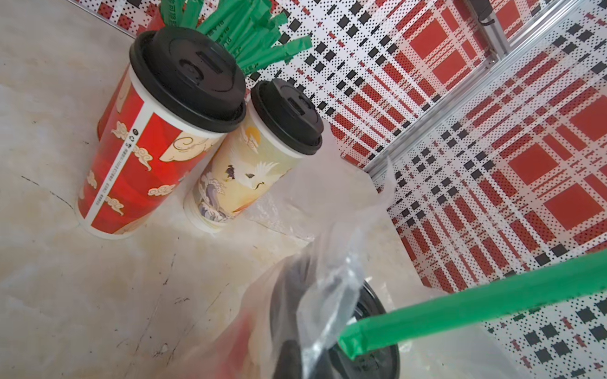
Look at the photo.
Input: How far from the camera would you say the spot at (53, 333) is in mm? A rough figure will do. Tell me briefly.
Output: Depth: 227 mm.
Input: Depth of the red black-lid cup located at (138, 157) from the viewer in mm? A rough figure will do. Tell me briefly.
Output: About 229 mm.
Input: Check whether the distance from the camera to the spot at (0, 301) exceeds 140 mm. (Y/N)
Output: Y
Input: The spot at (144, 309) and the red black-lid cup located at (138, 157): distance in mm? A rough figure will do. Tell me briefly.
Output: Looks like 134 mm.
Input: Need depth of the spot at (589, 96) from the camera. Give it in mm. A rough figure will do. Answer in a sentence.
Output: I'd say 663 mm.
Input: Taking depth into account, what's the distance between the spot at (589, 96) and the spot at (53, 333) in mm? A rough figure will do. Answer in a sentence.
Output: That's roughly 943 mm.
Input: how far away is the spot at (0, 301) from the spot at (451, 71)
Give it in mm. A rough figure will do. Tell me briefly.
Output: Best guess: 910 mm.
